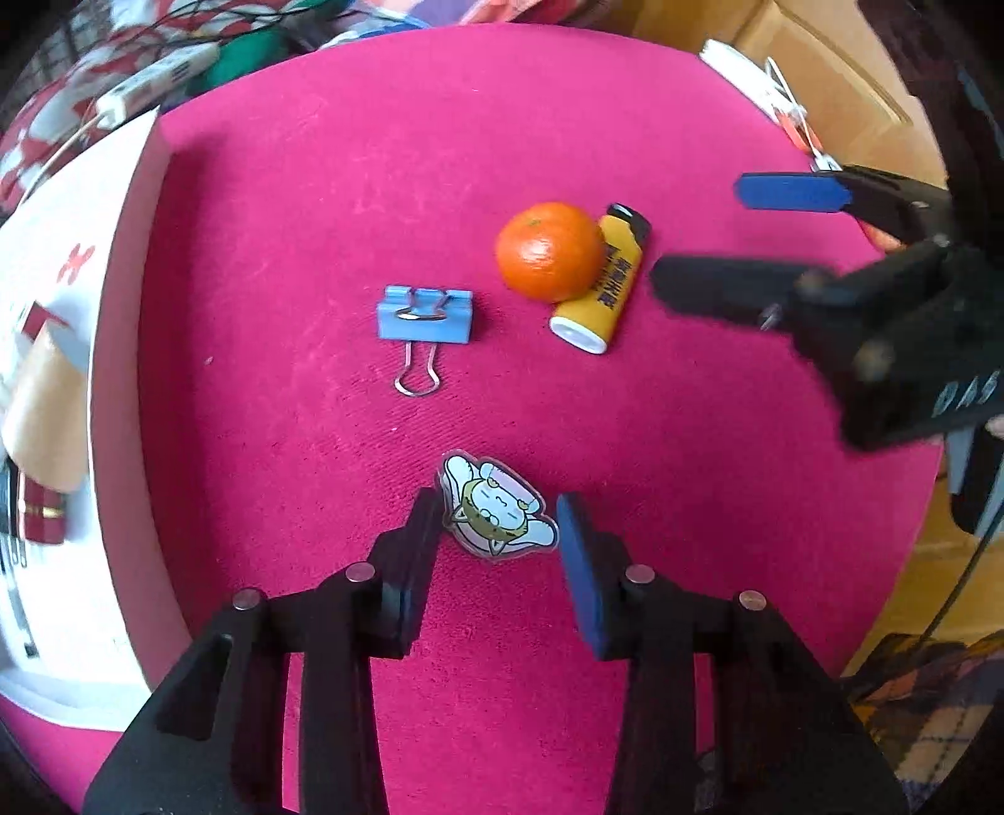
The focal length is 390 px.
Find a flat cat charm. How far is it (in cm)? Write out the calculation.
Pixel: (499, 513)
Endpoints: (489, 459), (506, 558)
Size in the image = √((506 - 489)² + (558 - 459)²) = 100 px
Real size ≈ 3.0 cm
Depth = focal length × real size / size in the image = 390 × 3.0 / 100 = 11.7 cm
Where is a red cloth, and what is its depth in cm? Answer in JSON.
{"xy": [314, 189], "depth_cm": 14.2}
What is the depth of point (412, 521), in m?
0.095
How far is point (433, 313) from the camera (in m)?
0.124
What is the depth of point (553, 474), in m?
0.131
